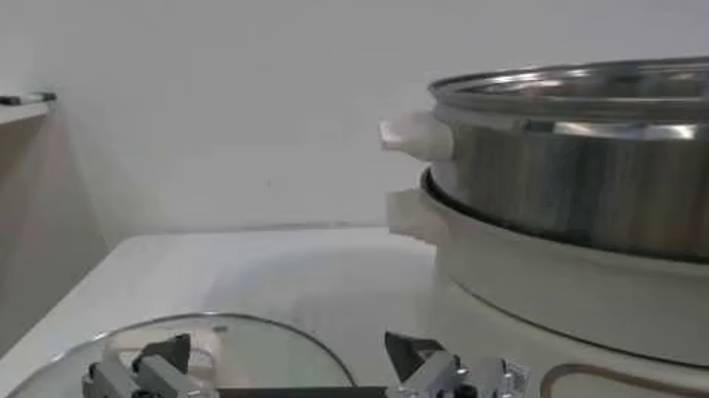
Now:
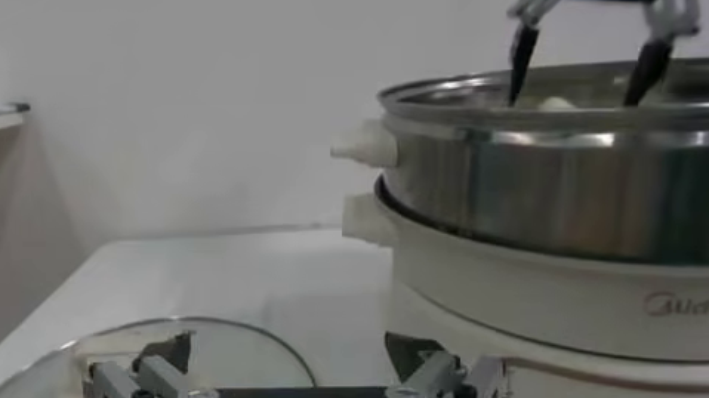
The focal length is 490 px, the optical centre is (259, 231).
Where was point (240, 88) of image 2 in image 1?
[269, 79]
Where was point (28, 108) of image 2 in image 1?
[54, 98]
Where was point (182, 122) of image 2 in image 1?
[209, 114]
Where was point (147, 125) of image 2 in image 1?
[173, 116]
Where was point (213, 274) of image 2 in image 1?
[240, 269]
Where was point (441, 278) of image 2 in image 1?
[497, 278]
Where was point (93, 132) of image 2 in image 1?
[119, 123]
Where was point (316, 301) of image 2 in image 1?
[347, 299]
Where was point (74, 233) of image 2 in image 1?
[97, 225]
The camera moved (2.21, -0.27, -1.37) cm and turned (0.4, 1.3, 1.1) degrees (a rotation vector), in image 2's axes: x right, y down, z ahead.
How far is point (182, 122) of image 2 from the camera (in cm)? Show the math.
Match in image 1: (209, 114)
Lens distortion: small
Corrected for the turn = (209, 114) rotated by (-0.4, -1.3, -1.1) degrees = (196, 118)
Parallax in x = 196 - 182 = 14 px
Pixels from centre = 196 - 259 = -63 px
Depth = (focal length * move right - pixels from centre * move ahead) / parallax = (490 * 2.21 - (-63) * (-1.37)) / 14 = (1082.9 - 86.31) / 14 = 996.59 / 14 = 71.2 cm
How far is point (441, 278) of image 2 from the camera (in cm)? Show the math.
Match in image 1: (497, 278)
Lens distortion: small
Corrected for the turn = (497, 278) rotated by (-0.4, -1.3, -1.1) degrees = (484, 277)
Parallax in x = 484 - 441 = 43 px
Pixels from centre = 484 - 259 = 225 px
Depth = (focal length * move right - pixels from centre * move ahead) / parallax = (490 * 2.21 - 225 * (-1.37)) / 43 = (1082.9 - (-308.25)) / 43 = 1391.15 / 43 = 32.4 cm
